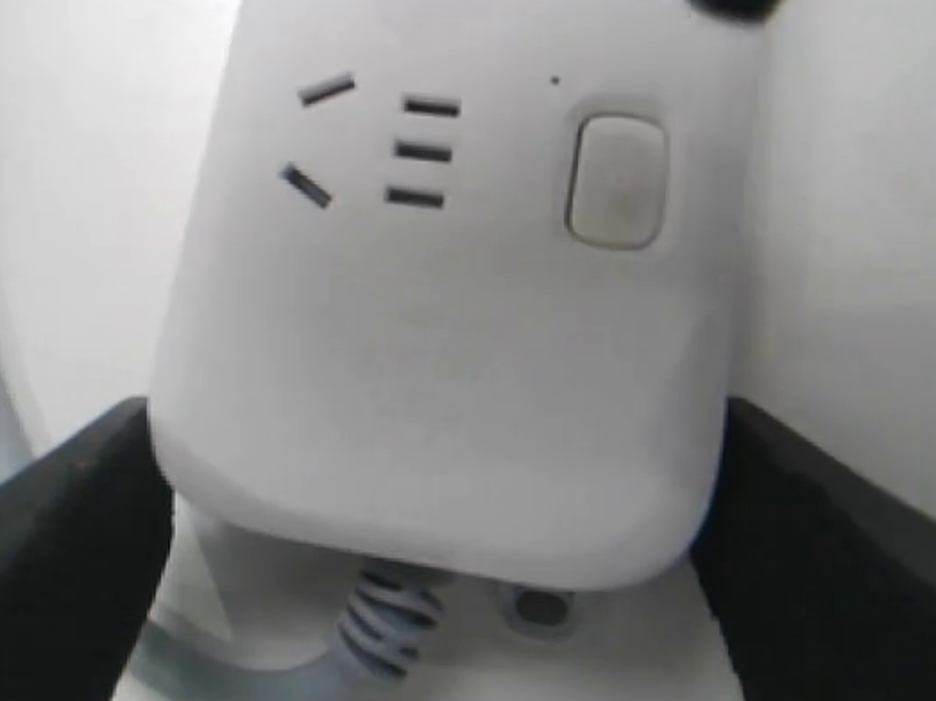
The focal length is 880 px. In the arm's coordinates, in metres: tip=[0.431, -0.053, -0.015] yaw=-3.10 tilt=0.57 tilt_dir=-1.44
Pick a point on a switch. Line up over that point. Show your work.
Switch: pixel (618, 197)
Where the gripper would land: (442, 499)
Offset right in the image ≈ 0.023 m
Offset up in the image ≈ 0.036 m
Image right, in the arm's axes = (cos(yaw), sin(yaw)) = (cos(-3.10), sin(-3.10)) = (-0.999, -0.042)
Image up, in the arm's axes = (-sin(yaw), cos(yaw)) = (0.042, -0.999)
Move = offset right × image right + offset up × image up = 0.023 × (-0.999, -0.042) + 0.036 × (0.042, -0.999) = (-0.021, -0.037) m
New position = tip + move = (0.431, -0.053) + (-0.021, -0.037) = (0.410, -0.090) m
Length of the move = √((-0.021)² + (-0.037)²) = 0.043 m
Already lined up (within 0.02 m)? 0.043 ≥ 0.02, so no
